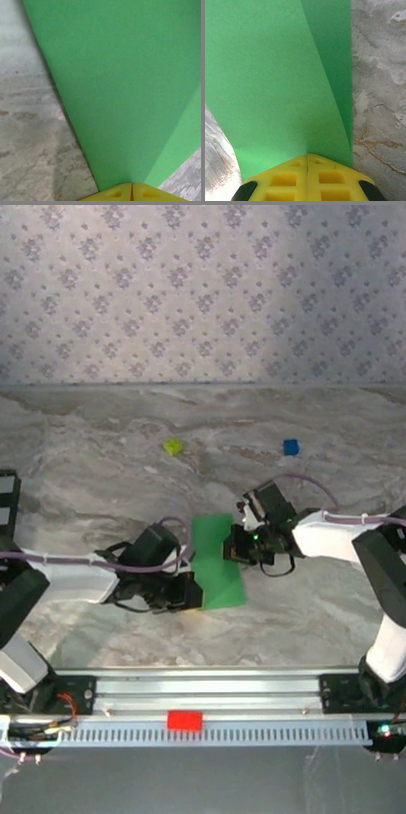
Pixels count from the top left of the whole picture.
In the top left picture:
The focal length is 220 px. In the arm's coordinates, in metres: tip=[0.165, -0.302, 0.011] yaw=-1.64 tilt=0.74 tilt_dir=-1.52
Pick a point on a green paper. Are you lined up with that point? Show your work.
Green paper: at (135, 79)
Going straight down, the gripper lands at: (128, 194)
Offset right in the picture ≈ 0.003 m
Offset up in the picture ≈ 0.050 m
Picture right, in the arm's axes = (cos(yaw), sin(yaw)) = (cos(-1.64), sin(-1.64)) = (-0.069, -0.998)
Picture up, in the arm's axes = (-sin(yaw), cos(yaw)) = (0.998, -0.069)
Move = offset right × picture right + offset up × picture up = 0.003 × (-0.069, -0.998) + 0.050 × (0.998, -0.069) = (0.050, -0.006) m
New position = tip + move = (0.165, -0.302) + (0.050, -0.006) = (0.215, -0.308) m
Distance to move = √(0.050² + (-0.006)²) = 0.050 m
Lined up (within 0.02 m)? 0.050 ≥ 0.02, so no
